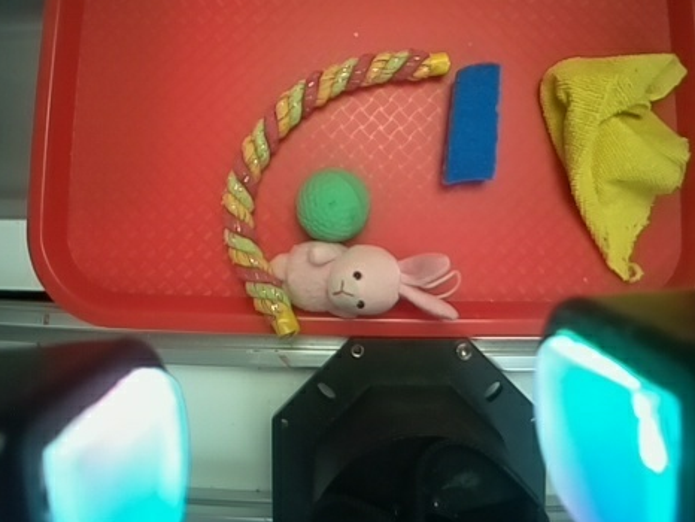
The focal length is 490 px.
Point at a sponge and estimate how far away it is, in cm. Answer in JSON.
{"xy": [473, 112], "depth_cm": 28.3}
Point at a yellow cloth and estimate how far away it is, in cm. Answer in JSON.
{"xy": [622, 160], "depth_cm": 28.0}
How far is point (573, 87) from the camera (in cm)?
28.0
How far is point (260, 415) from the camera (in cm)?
28.7
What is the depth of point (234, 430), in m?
0.286
